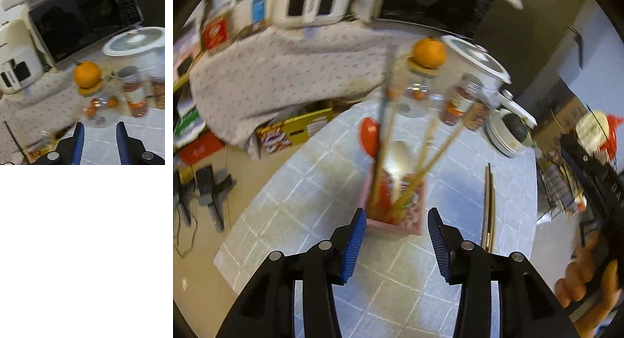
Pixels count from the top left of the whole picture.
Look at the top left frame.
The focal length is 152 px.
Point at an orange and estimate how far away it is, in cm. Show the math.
Pixel: (87, 74)
Endpoints: (73, 74), (100, 74)
Size in the image = 100 − 73 = 27 px
Physical size ≈ 7.5 cm
Distance from the camera = focal length × physical size ÷ size in the image = 152 × 7.5 ÷ 27 = 42.2 cm
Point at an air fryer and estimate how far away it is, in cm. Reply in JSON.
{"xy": [13, 62], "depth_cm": 54.0}
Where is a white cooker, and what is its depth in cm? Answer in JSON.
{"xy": [140, 50], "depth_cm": 39.1}
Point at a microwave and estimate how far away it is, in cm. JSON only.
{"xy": [83, 18], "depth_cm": 54.4}
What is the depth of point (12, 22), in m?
0.51
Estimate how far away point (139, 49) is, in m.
0.40
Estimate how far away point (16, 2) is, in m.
0.37
